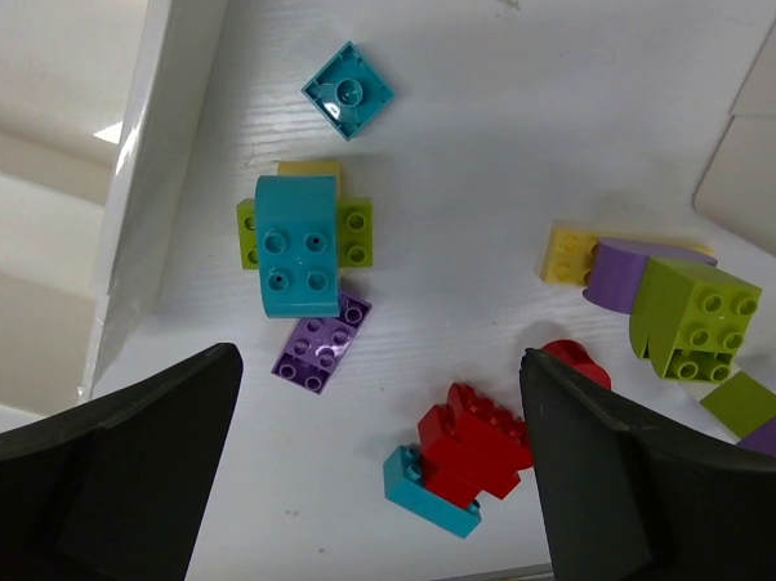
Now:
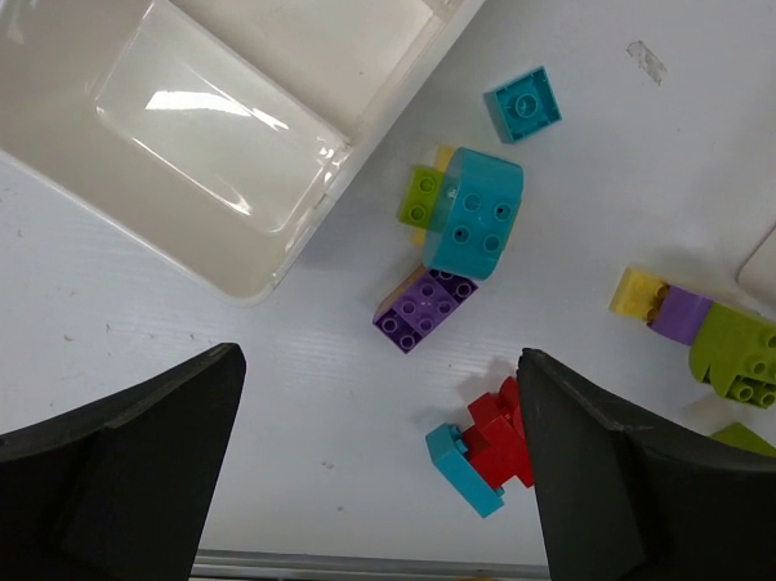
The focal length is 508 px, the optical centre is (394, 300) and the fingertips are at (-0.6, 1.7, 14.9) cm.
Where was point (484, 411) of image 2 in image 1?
[429, 430]
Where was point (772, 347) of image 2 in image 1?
[713, 310]
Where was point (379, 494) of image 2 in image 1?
[356, 529]
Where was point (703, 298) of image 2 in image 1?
[636, 255]
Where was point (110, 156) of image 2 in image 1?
out of view
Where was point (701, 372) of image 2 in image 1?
[641, 347]
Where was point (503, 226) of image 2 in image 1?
[323, 259]
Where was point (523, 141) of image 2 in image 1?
[367, 128]
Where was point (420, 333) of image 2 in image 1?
[326, 369]
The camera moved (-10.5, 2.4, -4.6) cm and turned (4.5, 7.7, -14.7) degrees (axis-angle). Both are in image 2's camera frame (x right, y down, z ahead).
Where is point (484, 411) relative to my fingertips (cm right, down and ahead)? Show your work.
Same point in image 1: (429, 430)
Lens distortion: small
Without the rotation = (429, 430) rotated by (-4.5, -7.7, 14.7) degrees = (321, 470)
Parallax in x = 321 - 484 = -163 px
Pixels from centre = 321 - 394 = -73 px
Depth = (focal length * move right - pixels from centre * move ahead) / parallax = (508 * (-10.5) - (-73) * (-4.6)) / (-163) = (-5334 - 335.8) / (-163) = -5669.8 / (-163) = 34.8 cm
Right of the camera = (x - centre x) * depth / focal length = (484 - 394) * 34.8 / 508 = 6.2 cm
Down from the camera = (y - centre y) * depth / focal length = (411 - 300) * 34.8 / 508 = 7.6 cm
Offset = (right, down, depth) - fingertips = (6.2, 7.6, 34.8) - (-0.6, 1.7, 14.9) = (6.8, 5.9, 19.9) cm
Between the fingers? no
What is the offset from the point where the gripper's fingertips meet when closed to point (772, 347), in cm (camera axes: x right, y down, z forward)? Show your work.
Same point in image 1: (713, 310)
Lens distortion: small
Without the rotation = (713, 310) rotated by (-4.5, -7.7, 14.7) degrees = (611, 415)
Parallax in x = 611 - 772 = -161 px
Pixels from centre = 611 - 394 = 217 px
Depth = (focal length * move right - pixels from centre * move ahead) / parallax = (508 * (-10.5) - 217 * (-4.6)) / (-161) = (-5334 - (-998.2)) / (-161) = -4335.8 / (-161) = 26.9 cm
Right of the camera: about 20.3 cm
Down from the camera: about 2.5 cm
Offset = (right, down, depth) - fingertips = (20.3, 2.5, 26.9) - (-0.6, 1.7, 14.9) = (20.9, 0.8, 12.0) cm
Between the fingers? no
